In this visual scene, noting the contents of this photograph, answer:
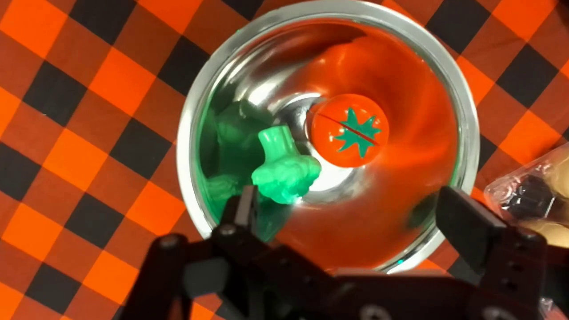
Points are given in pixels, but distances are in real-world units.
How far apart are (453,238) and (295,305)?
0.10 meters

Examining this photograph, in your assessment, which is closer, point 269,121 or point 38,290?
point 269,121

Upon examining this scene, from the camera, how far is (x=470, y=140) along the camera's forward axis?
0.663ft

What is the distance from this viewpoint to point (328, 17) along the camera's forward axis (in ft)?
0.66

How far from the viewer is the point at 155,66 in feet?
0.89

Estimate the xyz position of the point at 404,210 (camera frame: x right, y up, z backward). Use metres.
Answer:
(0.086, -0.035, -0.236)

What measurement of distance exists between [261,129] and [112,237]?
176mm

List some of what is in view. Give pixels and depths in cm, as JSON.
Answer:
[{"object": "round orange-red toy tomato", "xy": [331, 140], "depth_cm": 23.7}, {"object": "shiny silver round metal bowl", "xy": [469, 133], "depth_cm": 20.1}]

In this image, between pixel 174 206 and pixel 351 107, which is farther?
pixel 174 206

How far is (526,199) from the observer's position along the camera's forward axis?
0.905ft

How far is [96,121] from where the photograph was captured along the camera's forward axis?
0.28 metres

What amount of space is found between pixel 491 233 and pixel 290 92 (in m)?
0.18

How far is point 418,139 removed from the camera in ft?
0.76

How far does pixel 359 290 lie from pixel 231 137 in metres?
0.19

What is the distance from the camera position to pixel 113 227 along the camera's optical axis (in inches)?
11.89

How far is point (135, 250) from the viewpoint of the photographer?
30.8cm

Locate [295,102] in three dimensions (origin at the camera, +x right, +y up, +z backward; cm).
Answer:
(0.8, 4.9, -26.9)
